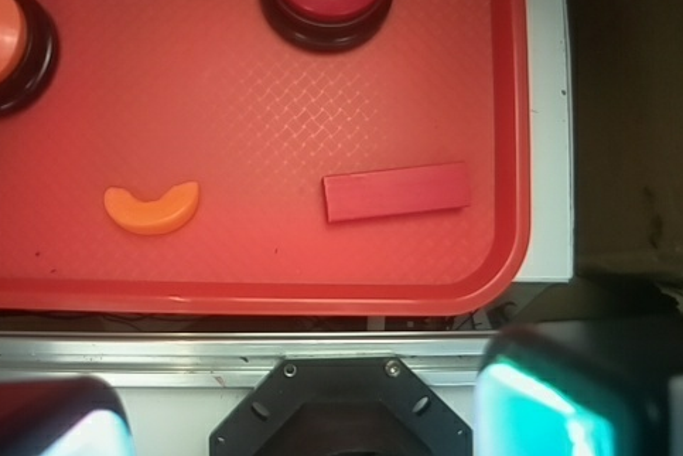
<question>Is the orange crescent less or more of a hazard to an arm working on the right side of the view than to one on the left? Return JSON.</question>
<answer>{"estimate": "less"}</answer>
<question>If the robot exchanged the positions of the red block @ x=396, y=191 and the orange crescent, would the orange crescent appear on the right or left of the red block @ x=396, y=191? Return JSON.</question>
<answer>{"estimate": "right"}</answer>
